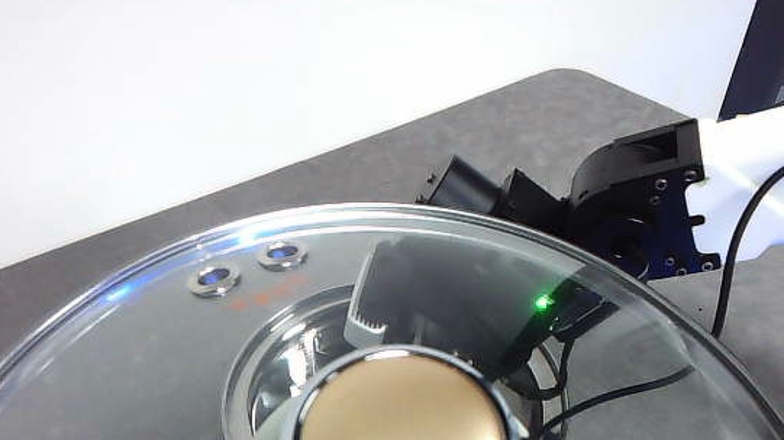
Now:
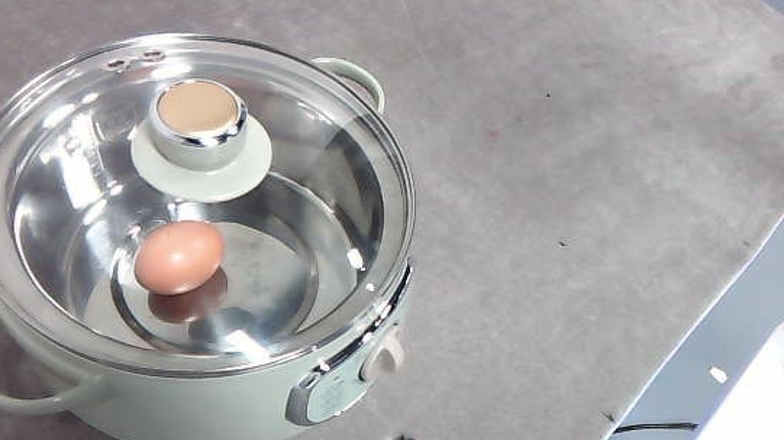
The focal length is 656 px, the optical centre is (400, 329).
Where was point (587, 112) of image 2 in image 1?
[744, 331]
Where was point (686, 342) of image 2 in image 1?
out of view
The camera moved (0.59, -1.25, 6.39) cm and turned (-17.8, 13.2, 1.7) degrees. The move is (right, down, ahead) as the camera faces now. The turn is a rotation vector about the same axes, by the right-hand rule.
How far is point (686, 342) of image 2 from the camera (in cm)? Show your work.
In image 1: out of view, so can't triangulate
Estimated depth ≈ 58.0 cm
